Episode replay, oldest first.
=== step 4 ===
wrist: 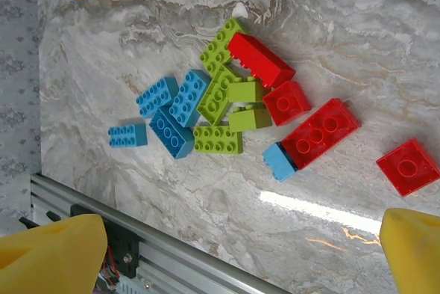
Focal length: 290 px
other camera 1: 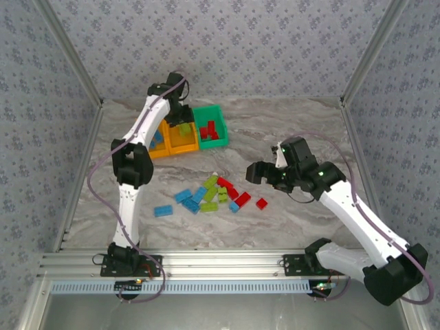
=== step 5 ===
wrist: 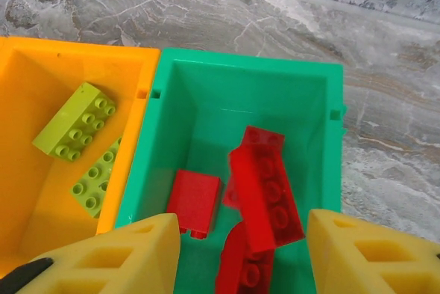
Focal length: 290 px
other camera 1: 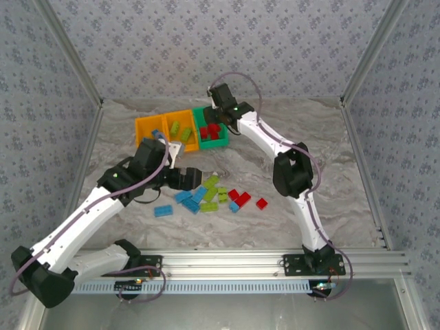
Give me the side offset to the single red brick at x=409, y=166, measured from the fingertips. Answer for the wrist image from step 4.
right: 12.4cm
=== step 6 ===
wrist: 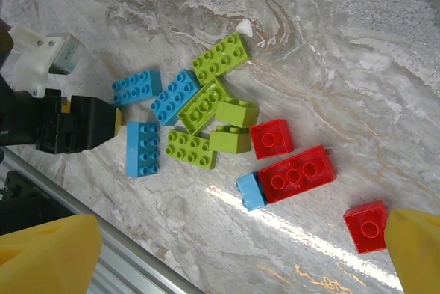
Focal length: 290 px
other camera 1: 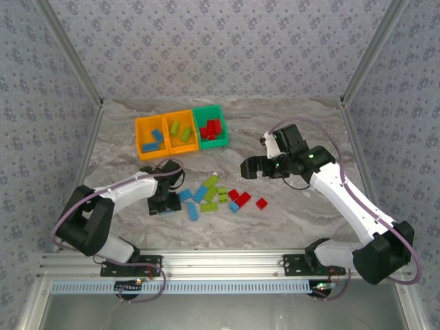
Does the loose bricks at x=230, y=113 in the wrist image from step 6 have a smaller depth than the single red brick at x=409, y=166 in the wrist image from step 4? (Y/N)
N
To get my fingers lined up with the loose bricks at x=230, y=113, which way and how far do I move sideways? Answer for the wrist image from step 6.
left: 1.0cm
